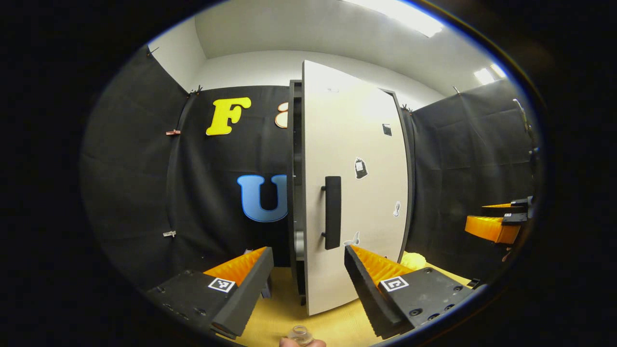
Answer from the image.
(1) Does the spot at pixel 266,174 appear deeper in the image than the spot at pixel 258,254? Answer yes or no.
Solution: Yes
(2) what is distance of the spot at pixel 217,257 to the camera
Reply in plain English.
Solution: Roughly 73.8 cm.
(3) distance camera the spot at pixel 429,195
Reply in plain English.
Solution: I'd estimate 80.3 cm.
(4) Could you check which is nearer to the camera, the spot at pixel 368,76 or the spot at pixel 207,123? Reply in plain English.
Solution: Going with the spot at pixel 207,123.
